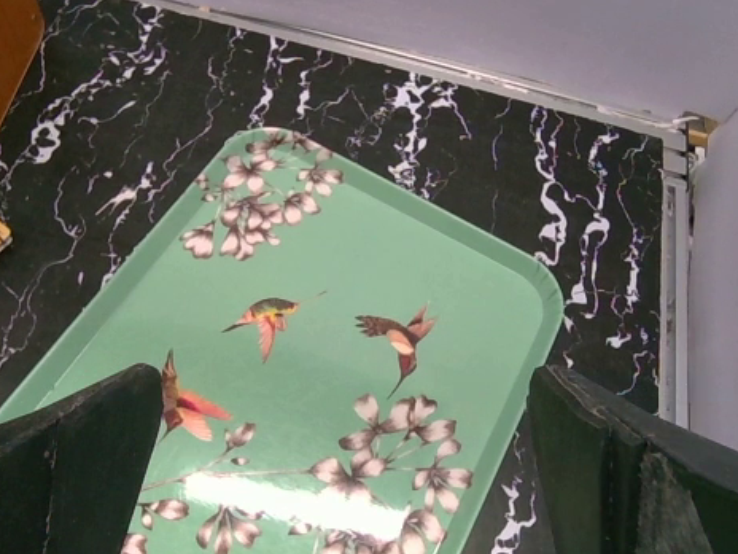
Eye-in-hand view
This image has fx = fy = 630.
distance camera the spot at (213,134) 55.0 centimeters.
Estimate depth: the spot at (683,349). 52.1 centimeters.
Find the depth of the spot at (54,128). 53.3 centimeters.
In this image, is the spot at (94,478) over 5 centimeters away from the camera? Yes.
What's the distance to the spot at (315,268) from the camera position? 49.7 centimeters.
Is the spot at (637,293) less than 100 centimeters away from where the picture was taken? Yes.
